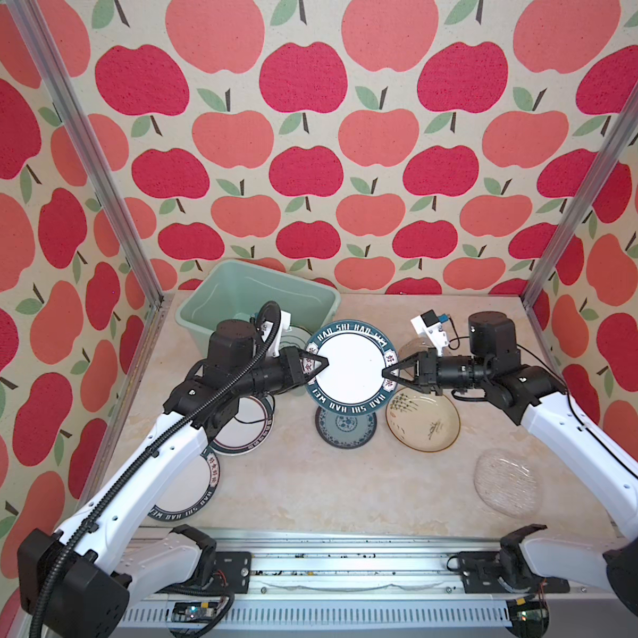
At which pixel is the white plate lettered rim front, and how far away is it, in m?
(198, 485), 0.846 m
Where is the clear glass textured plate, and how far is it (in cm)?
(509, 483), 87.0 cm
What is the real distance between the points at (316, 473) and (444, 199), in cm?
76.9
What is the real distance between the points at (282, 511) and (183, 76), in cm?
93.8
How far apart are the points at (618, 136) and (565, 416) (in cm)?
73.0
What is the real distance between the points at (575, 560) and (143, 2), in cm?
116.8
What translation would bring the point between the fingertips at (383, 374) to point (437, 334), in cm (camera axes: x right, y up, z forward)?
9.5, 7.4, -1.8
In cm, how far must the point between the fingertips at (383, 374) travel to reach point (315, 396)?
13.6
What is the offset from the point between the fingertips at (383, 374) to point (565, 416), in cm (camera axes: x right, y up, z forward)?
20.5, -3.3, -20.8
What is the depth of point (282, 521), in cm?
81.9
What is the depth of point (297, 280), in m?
1.010
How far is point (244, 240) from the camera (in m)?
1.113
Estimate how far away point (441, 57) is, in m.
0.798
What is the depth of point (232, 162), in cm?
94.8
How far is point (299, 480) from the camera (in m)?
0.874
